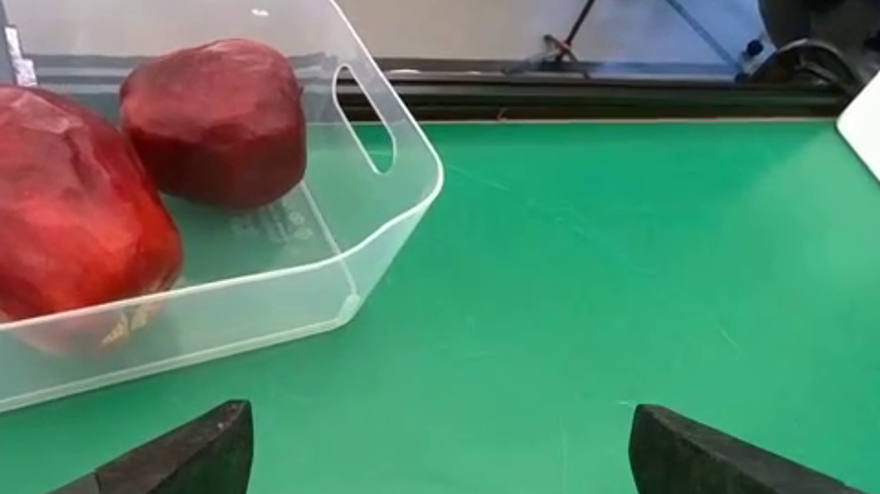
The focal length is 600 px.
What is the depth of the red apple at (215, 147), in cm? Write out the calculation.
Real span ≈ 6.7 cm
Opposite edges: (203, 46), (223, 206)
Apparent span = sqrt((223 - 203)^2 + (206 - 46)^2) = 161 px
Depth = focal length * real span / apparent span = 600 * 6.7 / 161 = 25.0 cm
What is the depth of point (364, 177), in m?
0.274
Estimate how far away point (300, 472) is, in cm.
23.6
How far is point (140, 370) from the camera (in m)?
0.237
